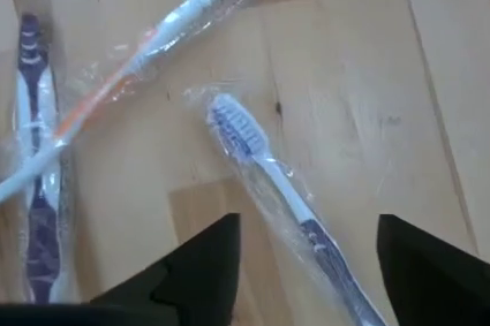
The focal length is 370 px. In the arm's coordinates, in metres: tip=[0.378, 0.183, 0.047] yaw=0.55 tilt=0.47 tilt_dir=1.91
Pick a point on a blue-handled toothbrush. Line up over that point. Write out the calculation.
Blue-handled toothbrush: at (329, 255)
Spot straight below the gripper: (285, 220)
Offset right in the image ≈ 0.019 m
Offset up in the image ≈ -0.015 m
Image right, in the arm's axes = (cos(yaw), sin(yaw)) = (cos(0.55), sin(0.55)) = (0.853, 0.523)
Image up, in the arm's axes = (-sin(yaw), cos(yaw)) = (-0.523, 0.853)
Move = offset right · image right + offset up · image up = 0.019 · (0.853, 0.523) + (-0.015) · (-0.523, 0.853) = (0.024, -0.003) m
Target = tip + move = (0.378, 0.183) + (0.024, -0.003) = (0.402, 0.180) m
Length of the move = √(0.024² + (-0.003)²) = 0.024 m
Lined up to begin with (within 0.02 m)? 0.024 ≥ 0.02, so no
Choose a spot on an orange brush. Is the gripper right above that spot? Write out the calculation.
Orange brush: at (155, 36)
Spot straight below the gripper: (285, 220)
Offset right in the image ≈ -0.058 m
Offset up in the image ≈ 0.079 m
Image right, in the arm's axes = (cos(yaw), sin(yaw)) = (cos(0.55), sin(0.55)) = (0.853, 0.523)
Image up, in the arm's axes = (-sin(yaw), cos(yaw)) = (-0.523, 0.853)
Move = offset right · image right + offset up · image up = -0.058 · (0.853, 0.523) + 0.079 · (-0.523, 0.853) = (-0.091, 0.037) m
Target = tip + move = (0.378, 0.183) + (-0.091, 0.037) = (0.287, 0.220) m
Length of the move = √((-0.091)² + 0.037²) = 0.098 m
Lined up (within 0.02 m)? 0.098 ≥ 0.02, so no
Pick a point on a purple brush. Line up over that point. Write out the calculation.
Purple brush: at (44, 233)
Spot straight below the gripper: (285, 220)
Offset right in the image ≈ -0.096 m
Offset up in the image ≈ -0.005 m
Image right, in the arm's axes = (cos(yaw), sin(yaw)) = (cos(0.55), sin(0.55)) = (0.853, 0.523)
Image up, in the arm's axes = (-sin(yaw), cos(yaw)) = (-0.523, 0.853)
Move = offset right · image right + offset up · image up = -0.096 · (0.853, 0.523) + (-0.005) · (-0.523, 0.853) = (-0.079, -0.054) m
Target = tip + move = (0.378, 0.183) + (-0.079, -0.054) = (0.299, 0.129) m
Length of the move = √((-0.079)² + (-0.054)²) = 0.096 m
Lined up to begin with (within 0.02 m)? 0.096 ≥ 0.02, so no
